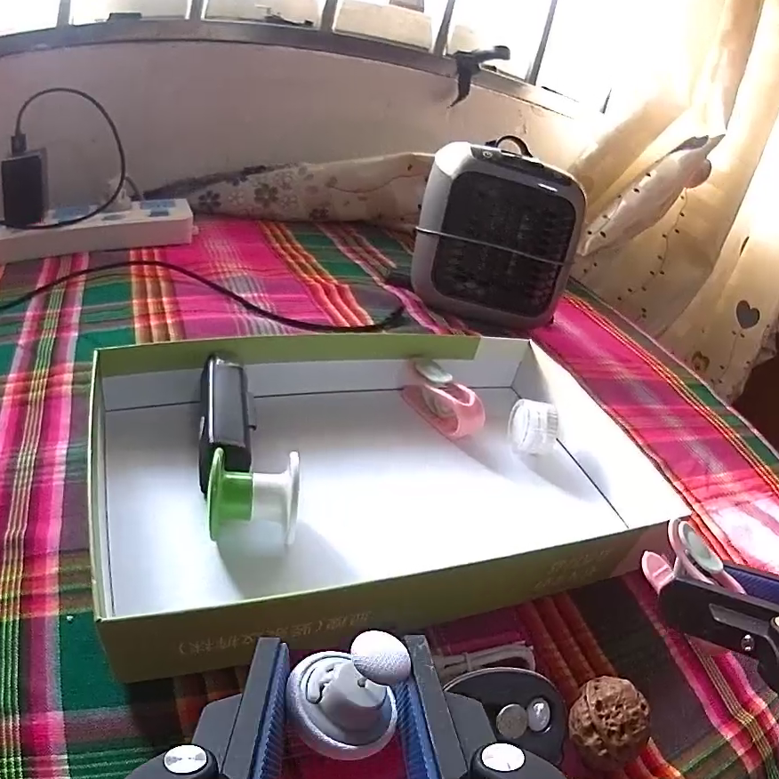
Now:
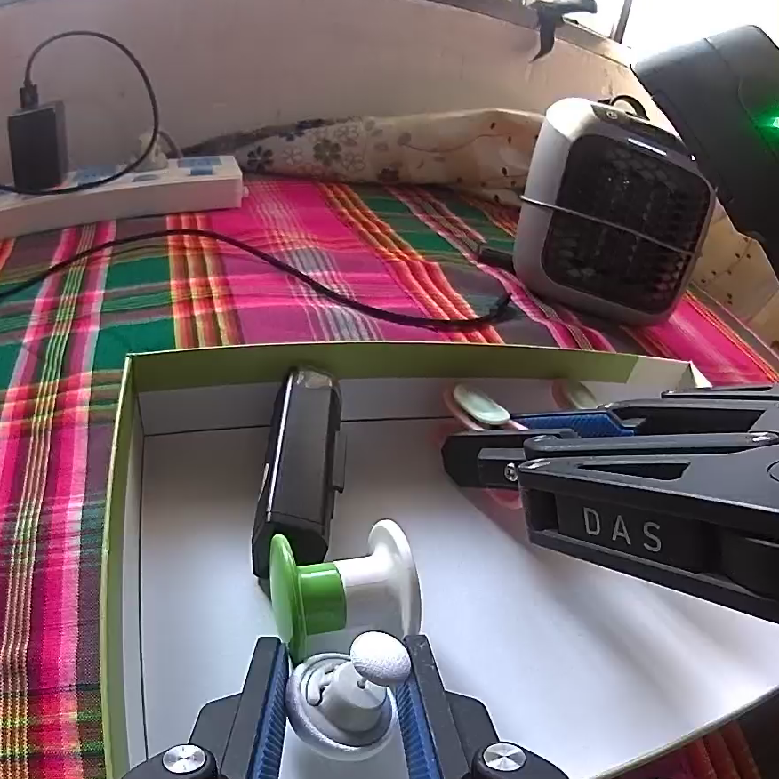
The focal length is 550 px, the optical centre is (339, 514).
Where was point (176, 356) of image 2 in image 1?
[133, 348]
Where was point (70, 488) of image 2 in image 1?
[59, 436]
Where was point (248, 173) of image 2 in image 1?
[198, 214]
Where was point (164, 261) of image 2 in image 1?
[128, 285]
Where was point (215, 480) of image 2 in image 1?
[162, 430]
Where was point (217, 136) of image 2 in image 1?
[174, 181]
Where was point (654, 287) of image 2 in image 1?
[530, 294]
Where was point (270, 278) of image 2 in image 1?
[211, 298]
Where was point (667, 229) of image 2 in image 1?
[538, 245]
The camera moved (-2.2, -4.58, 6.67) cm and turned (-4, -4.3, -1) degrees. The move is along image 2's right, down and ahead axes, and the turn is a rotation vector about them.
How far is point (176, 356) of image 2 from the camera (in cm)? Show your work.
Match in image 1: (133, 348)
Lens distortion: too large to triangulate
Depth by eye ≈ 16.3 cm
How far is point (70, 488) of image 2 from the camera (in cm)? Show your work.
Match in image 1: (59, 436)
Lens distortion: too large to triangulate
Depth by eye ≈ 16.8 cm
